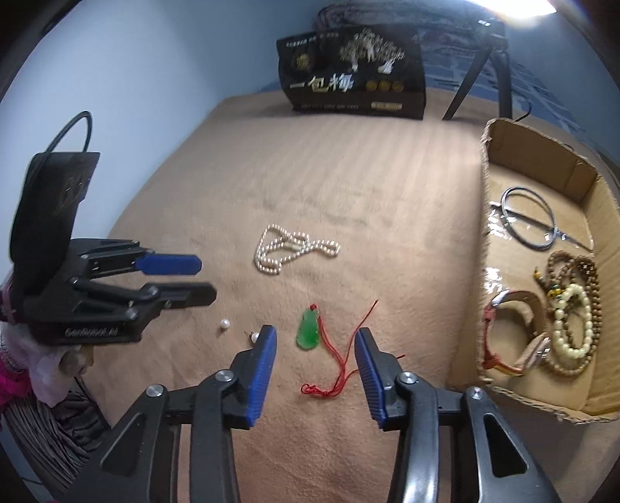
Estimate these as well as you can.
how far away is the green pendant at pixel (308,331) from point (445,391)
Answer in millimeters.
Straight line: 118 mm.

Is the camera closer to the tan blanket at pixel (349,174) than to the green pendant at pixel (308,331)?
no

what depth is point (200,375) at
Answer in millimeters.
Around 182 mm.

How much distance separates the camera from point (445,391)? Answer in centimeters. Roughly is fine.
About 7 cm from the camera.

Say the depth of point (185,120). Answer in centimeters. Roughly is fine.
Roughly 46 cm from the viewpoint.

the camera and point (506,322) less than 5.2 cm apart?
no

